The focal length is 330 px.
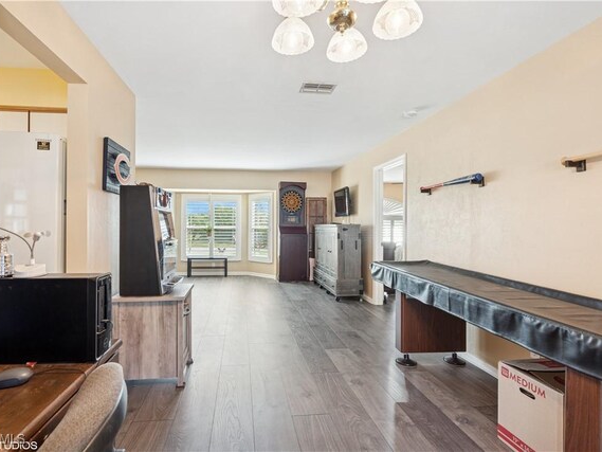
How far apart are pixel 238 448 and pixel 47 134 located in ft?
7.24

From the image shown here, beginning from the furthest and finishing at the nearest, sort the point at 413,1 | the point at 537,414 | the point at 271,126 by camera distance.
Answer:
the point at 271,126, the point at 537,414, the point at 413,1

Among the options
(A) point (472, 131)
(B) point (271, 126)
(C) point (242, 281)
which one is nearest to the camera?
(A) point (472, 131)

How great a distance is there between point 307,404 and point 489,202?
2.18m

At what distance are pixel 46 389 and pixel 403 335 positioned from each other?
2.69 m

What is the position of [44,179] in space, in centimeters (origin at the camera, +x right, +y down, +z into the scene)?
(-159, -29, 198)

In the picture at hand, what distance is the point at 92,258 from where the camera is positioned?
216 centimetres

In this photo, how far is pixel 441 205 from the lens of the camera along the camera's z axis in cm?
348

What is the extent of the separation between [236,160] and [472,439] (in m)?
5.34

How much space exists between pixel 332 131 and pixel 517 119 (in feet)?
7.30

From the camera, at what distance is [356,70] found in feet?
8.55

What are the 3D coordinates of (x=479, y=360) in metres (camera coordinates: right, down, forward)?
(1.59, 1.20, 2.97)

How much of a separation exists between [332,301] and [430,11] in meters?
4.41

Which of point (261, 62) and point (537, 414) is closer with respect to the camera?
point (537, 414)

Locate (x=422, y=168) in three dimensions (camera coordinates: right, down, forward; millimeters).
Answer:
(1411, -665, 3859)

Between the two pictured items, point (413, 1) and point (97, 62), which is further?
point (97, 62)

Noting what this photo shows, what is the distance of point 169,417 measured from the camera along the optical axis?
82.6 inches

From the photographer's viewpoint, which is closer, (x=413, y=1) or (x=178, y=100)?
(x=413, y=1)

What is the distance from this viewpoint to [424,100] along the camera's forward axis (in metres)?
3.22

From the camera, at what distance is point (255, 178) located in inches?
294

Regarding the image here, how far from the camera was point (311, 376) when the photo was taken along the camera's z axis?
2.72 m

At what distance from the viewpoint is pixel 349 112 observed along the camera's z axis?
142 inches

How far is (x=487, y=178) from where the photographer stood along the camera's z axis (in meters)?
2.85
